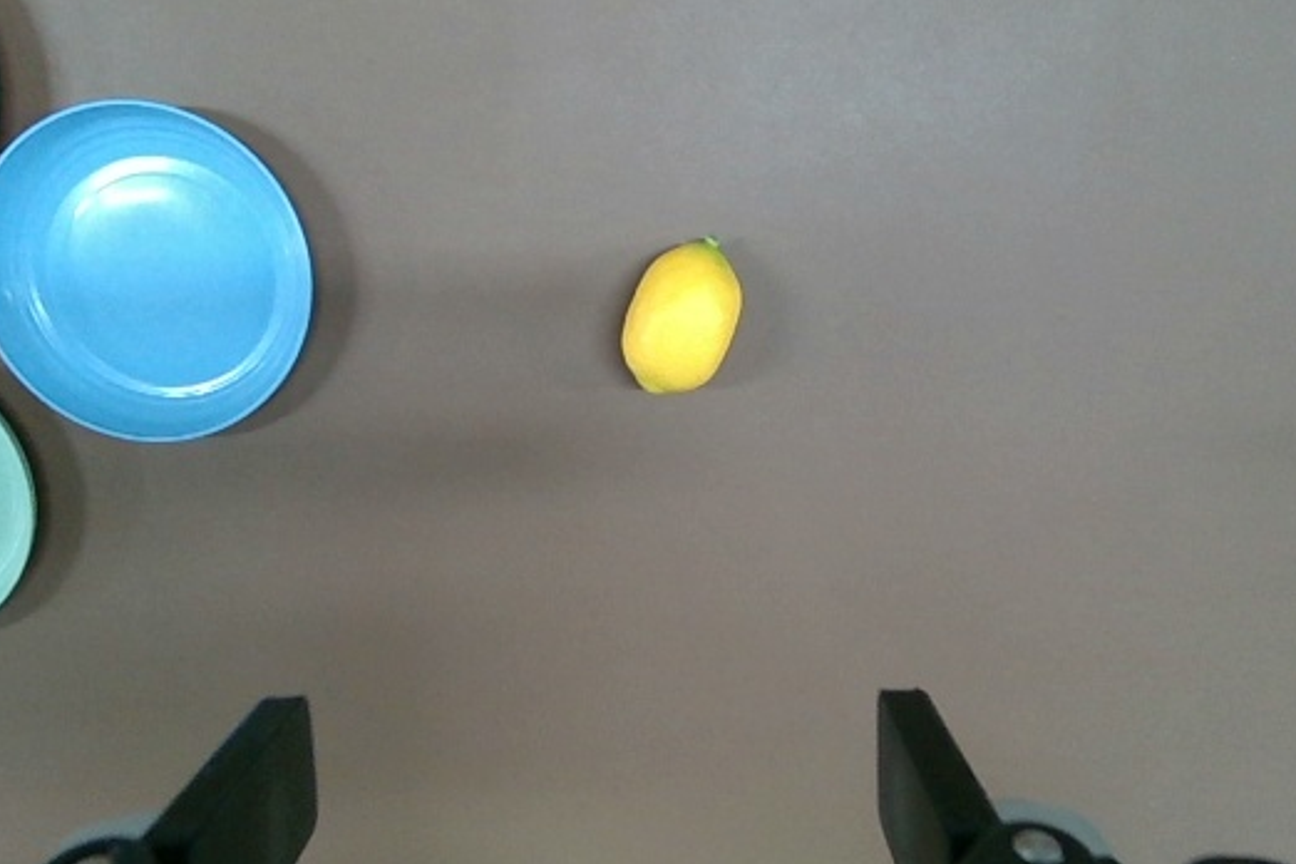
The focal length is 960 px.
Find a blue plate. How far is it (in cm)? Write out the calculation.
Pixel: (140, 247)
Endpoints: (13, 142), (266, 395)
Apparent size = √((266 - 13)² + (395 - 142)²) = 358 px
Real size ≈ 19.8 cm
Distance = focal length × real size / apparent size = 960 × 19.8 / 358 = 53.1 cm
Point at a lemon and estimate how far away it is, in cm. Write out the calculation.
Pixel: (681, 326)
Endpoints: (653, 390), (713, 240)
Apparent size = √((713 - 653)² + (390 - 240)²) = 162 px
Real size ≈ 9.0 cm
Distance = focal length × real size / apparent size = 960 × 9.0 / 162 = 53.3 cm
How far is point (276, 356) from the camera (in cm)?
57.0
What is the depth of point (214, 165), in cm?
55.8
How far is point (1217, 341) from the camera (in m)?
0.583
